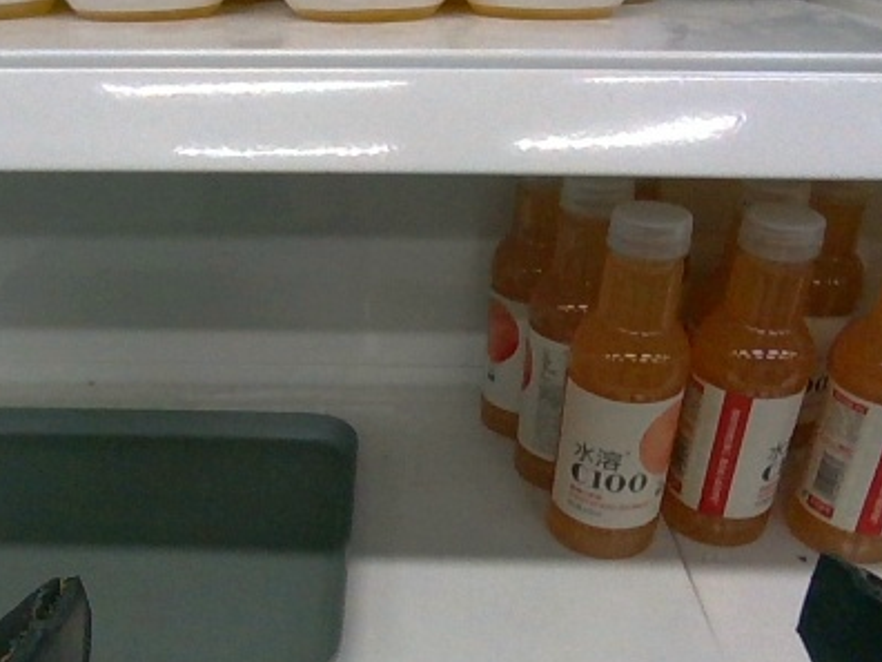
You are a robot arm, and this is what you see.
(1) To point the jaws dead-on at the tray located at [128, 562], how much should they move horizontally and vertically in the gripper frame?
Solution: left 5.6 inches / down 10.1 inches
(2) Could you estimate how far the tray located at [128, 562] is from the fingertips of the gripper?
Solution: 16.8 inches
